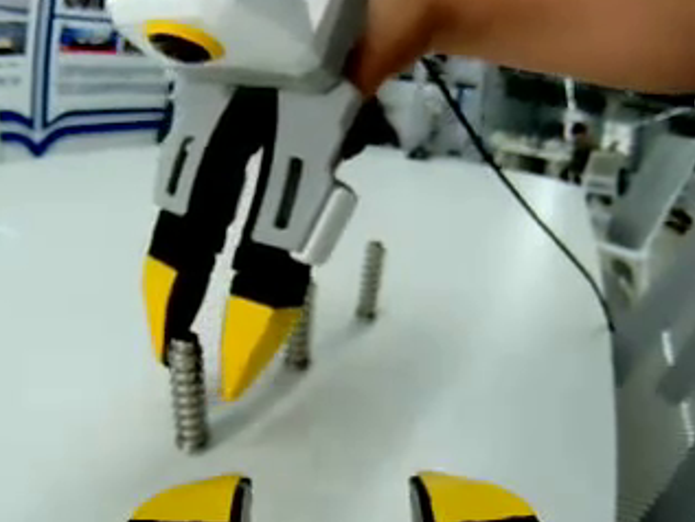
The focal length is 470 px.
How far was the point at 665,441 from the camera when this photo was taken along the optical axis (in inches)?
8.14

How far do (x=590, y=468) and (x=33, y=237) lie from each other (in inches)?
21.01

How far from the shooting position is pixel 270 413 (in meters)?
0.228

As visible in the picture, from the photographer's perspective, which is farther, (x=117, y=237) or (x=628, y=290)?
(x=628, y=290)

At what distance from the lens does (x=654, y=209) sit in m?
1.016

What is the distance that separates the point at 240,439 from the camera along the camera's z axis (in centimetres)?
20.5

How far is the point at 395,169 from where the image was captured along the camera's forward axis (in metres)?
1.190

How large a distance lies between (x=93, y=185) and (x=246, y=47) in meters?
0.699

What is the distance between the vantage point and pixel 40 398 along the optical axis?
200mm

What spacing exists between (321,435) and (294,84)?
16.1 cm

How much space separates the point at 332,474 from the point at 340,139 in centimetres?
14.2

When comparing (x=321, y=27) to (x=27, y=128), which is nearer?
(x=321, y=27)

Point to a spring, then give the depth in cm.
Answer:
(187, 398), 18.1 cm

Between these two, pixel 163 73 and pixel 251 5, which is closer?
pixel 251 5

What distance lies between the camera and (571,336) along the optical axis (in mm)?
354

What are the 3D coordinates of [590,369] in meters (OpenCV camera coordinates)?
(0.181, 0.080, 0.305)

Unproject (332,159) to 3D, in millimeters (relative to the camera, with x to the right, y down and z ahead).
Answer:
(-5, -35, 158)

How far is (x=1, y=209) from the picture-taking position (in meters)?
0.508
